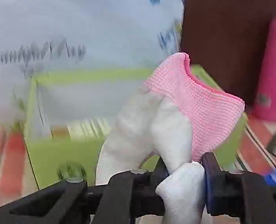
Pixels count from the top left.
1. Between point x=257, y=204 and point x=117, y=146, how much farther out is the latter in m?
0.083
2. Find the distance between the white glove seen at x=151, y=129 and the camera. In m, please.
0.153
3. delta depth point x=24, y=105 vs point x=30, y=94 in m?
0.063
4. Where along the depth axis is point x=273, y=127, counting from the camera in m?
0.500
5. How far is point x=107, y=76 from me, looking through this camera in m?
0.460
